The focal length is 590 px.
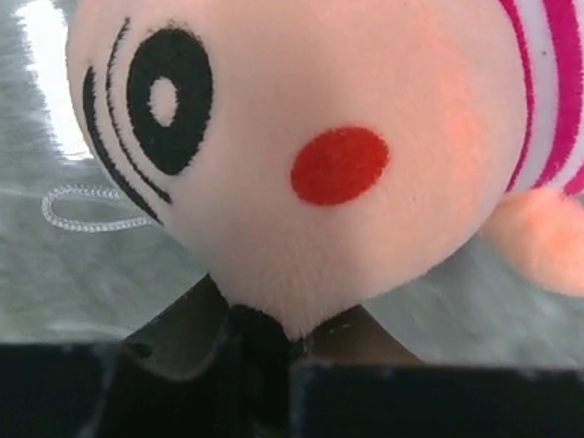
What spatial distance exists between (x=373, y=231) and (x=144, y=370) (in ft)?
0.167

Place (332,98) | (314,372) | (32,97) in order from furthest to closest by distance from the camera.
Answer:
(32,97) > (332,98) > (314,372)

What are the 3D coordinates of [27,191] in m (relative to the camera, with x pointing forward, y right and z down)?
(0.191, -0.085, -0.009)

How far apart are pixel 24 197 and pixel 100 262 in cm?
3.2

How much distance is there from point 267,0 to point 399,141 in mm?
28

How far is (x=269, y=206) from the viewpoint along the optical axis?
8.6 cm

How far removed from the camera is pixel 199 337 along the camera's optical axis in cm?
8.3

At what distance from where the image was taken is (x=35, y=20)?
0.179 meters

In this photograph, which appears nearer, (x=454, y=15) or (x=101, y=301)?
(x=454, y=15)

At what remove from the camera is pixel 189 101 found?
0.086m

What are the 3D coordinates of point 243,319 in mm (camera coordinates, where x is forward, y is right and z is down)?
(91, -7, 15)

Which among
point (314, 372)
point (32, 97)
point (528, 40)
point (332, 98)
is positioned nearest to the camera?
point (314, 372)

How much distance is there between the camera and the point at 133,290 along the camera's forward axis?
203 millimetres

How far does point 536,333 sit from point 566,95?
0.139 meters

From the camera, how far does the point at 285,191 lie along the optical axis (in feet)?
0.277

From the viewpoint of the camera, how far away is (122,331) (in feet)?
0.675

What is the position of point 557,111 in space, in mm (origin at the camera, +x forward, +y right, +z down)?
(113, 52, -21)

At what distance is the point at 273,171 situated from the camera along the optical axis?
0.084 m

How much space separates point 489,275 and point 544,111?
11.7 cm

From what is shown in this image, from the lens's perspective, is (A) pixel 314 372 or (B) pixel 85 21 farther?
(B) pixel 85 21

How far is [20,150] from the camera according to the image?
0.187 meters

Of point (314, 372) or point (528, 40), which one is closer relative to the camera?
point (314, 372)
